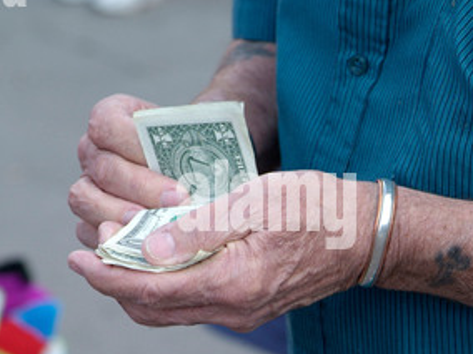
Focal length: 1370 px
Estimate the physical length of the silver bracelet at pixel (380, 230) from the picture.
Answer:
It measures roughly 79mm.
